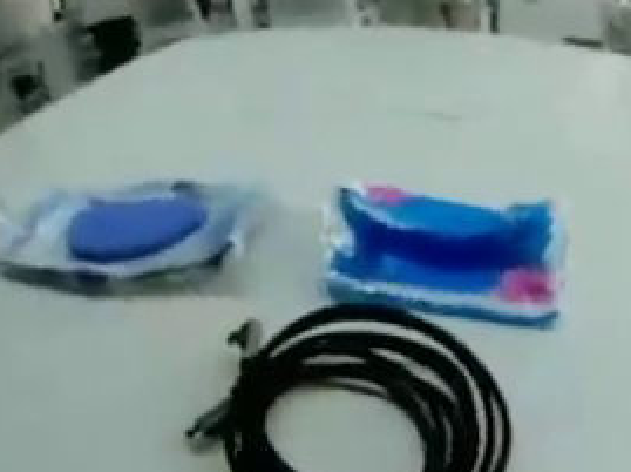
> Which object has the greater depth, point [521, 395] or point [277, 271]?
Point [277, 271].
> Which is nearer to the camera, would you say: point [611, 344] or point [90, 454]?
Point [90, 454].
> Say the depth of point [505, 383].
21 centimetres.
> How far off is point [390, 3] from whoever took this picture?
281 centimetres.
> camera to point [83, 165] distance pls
49 centimetres.
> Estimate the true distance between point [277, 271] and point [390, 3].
296 centimetres.
